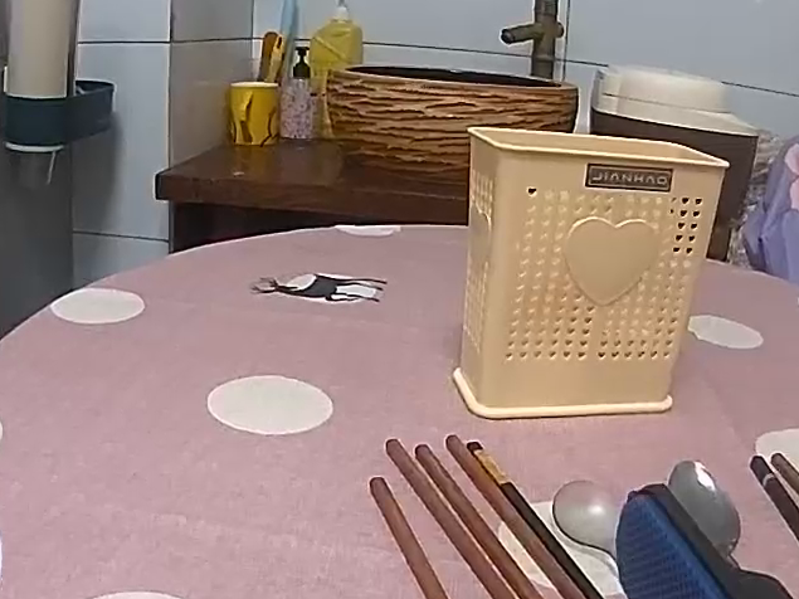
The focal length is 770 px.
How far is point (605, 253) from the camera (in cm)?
40.0
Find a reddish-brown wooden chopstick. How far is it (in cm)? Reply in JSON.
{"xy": [384, 497], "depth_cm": 34.9}
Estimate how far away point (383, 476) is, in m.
0.374
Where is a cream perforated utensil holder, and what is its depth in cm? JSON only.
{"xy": [588, 247], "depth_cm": 39.8}
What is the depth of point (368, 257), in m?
0.722
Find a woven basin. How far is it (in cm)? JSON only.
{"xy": [391, 116], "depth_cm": 103.4}
